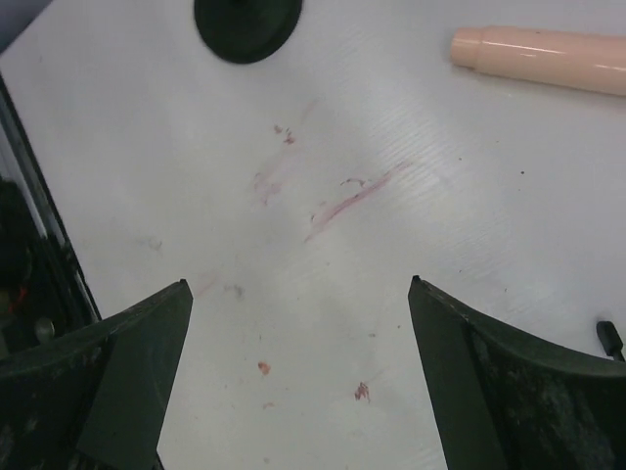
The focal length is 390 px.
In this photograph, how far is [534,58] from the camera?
0.256 metres

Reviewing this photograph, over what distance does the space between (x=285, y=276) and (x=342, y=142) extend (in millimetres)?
129

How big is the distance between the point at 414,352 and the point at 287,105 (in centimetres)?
24.1

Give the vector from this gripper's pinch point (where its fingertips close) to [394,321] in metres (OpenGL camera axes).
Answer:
(0.071, -0.050, -0.167)

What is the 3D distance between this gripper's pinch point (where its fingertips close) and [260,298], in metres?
0.216

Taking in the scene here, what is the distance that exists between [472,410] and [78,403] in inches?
3.42

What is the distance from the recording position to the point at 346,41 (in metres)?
0.329

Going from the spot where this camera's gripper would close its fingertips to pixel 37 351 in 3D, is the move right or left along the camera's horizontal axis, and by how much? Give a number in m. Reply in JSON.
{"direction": "left", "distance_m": 0.055}

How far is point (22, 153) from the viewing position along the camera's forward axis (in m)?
0.461

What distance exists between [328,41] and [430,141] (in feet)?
0.419

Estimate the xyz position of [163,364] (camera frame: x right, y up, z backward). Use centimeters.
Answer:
(-4.8, -4.0, -12.1)

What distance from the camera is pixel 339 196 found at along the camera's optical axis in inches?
13.04

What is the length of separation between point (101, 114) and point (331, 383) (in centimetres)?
37.5

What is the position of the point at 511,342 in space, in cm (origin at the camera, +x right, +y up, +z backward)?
(4.3, -2.3, -8.4)

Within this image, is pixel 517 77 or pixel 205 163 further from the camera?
pixel 205 163

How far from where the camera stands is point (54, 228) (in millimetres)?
444

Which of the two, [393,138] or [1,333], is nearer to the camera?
[393,138]

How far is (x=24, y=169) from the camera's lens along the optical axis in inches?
18.07

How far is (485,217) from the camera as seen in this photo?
293mm

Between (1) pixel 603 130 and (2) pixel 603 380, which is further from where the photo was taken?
(1) pixel 603 130

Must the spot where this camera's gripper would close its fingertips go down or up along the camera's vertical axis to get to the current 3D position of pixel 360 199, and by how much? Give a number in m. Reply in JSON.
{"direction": "up", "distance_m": 0.052}

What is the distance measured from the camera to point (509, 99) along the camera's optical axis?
28.7 centimetres

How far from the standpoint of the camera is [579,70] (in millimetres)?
248

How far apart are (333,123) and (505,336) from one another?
10.84 inches

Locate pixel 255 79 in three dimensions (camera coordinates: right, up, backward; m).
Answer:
(-0.056, 0.147, -0.358)

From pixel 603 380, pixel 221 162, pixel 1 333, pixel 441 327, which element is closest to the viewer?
pixel 603 380

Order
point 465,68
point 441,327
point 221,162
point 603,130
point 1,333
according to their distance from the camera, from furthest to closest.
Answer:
point 1,333
point 221,162
point 465,68
point 603,130
point 441,327
